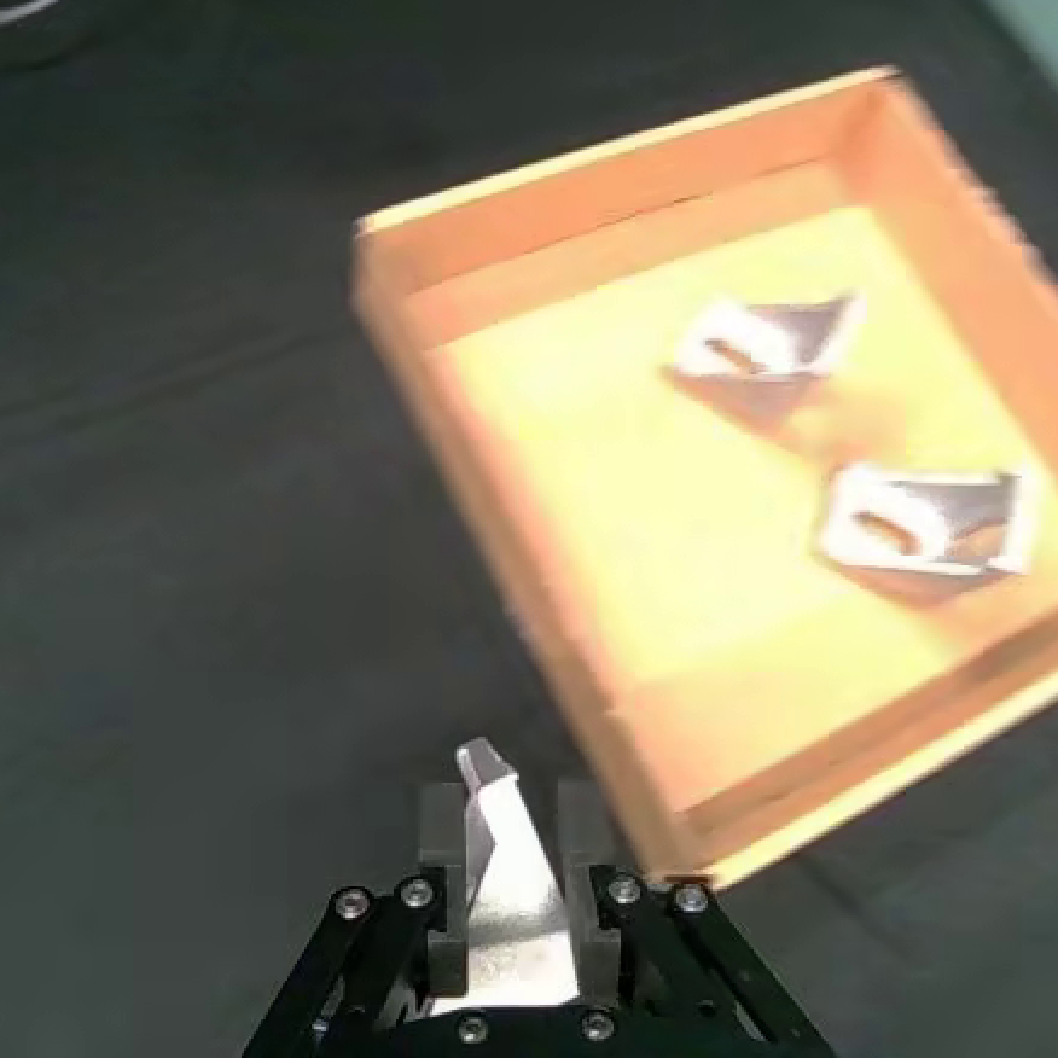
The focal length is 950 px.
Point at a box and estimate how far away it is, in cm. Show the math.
Location: (750, 696)
Opposite edges: (639, 135), (964, 750)
Size in the image = √((964 - 639)² + (750 - 135)²) = 696 px
Real size ≈ 20.1 cm
Distance from the camera = focal length · real size / size in the image = 950 · 20.1 / 696 = 27.4 cm
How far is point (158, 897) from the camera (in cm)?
23.6
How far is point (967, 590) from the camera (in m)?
0.275
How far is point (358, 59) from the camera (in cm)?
34.8
